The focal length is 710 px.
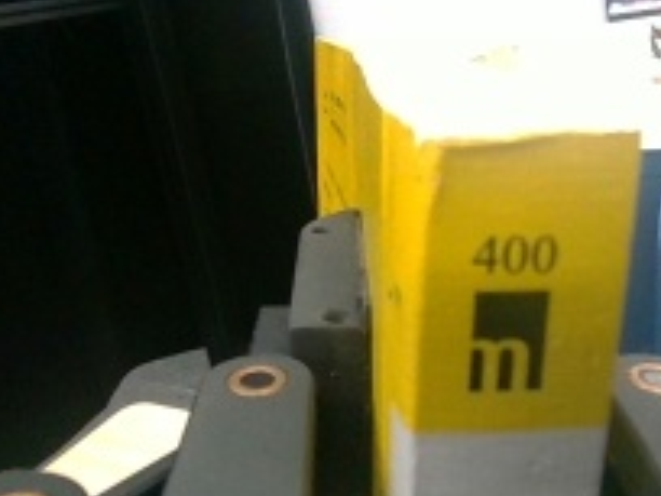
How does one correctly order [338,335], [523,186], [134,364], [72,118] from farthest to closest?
[134,364] → [72,118] → [338,335] → [523,186]

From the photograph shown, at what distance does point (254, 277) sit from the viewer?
171.9cm

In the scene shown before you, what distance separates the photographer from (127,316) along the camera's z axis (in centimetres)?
172.8

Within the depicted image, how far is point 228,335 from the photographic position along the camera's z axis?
5.782 ft

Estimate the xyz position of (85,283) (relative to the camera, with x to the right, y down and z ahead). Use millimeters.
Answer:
(-553, 80, 1620)

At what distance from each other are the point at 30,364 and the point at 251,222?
0.561 metres

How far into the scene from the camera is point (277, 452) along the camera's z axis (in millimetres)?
62

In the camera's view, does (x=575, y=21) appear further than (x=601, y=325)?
Yes

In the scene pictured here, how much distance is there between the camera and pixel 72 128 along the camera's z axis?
5.149 feet

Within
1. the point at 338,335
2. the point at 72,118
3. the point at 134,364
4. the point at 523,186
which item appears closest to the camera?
the point at 523,186

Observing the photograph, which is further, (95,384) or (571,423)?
(95,384)

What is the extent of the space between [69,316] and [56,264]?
0.124 metres

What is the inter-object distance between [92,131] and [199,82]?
269 millimetres

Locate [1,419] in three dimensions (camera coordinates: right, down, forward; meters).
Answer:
(-0.664, 0.347, 1.456)

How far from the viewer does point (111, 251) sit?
167.8cm

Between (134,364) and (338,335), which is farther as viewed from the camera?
(134,364)

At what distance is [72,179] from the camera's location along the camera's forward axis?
62.11 inches

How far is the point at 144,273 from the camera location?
1.751 m

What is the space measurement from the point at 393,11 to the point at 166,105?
2.188 ft

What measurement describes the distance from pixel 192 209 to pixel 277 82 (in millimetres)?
361

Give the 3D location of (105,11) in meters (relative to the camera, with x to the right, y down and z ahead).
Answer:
(-0.473, -0.500, 1.483)

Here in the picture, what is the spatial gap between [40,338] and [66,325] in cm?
6.7

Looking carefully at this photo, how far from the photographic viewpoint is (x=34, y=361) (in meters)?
1.513
